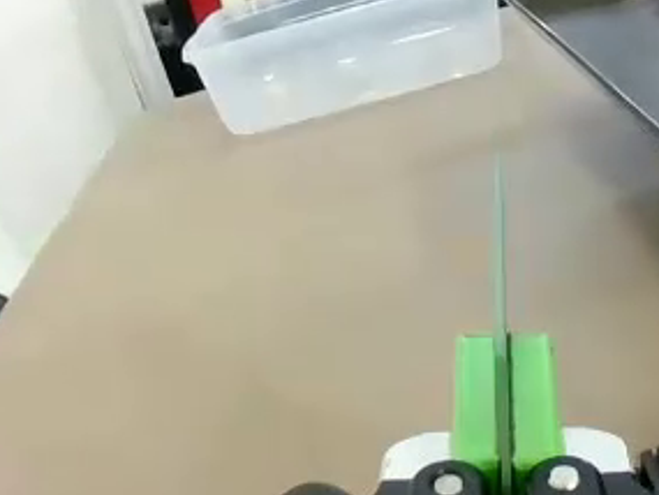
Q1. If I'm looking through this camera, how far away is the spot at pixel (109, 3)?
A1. about 214.4 cm

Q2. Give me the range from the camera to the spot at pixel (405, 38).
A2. about 76.5 cm

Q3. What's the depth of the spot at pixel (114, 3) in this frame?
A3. about 216.0 cm

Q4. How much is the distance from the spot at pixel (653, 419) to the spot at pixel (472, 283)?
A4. about 16.4 cm

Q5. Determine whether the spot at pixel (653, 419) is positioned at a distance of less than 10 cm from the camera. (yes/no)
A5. no

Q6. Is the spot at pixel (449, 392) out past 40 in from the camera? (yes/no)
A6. no

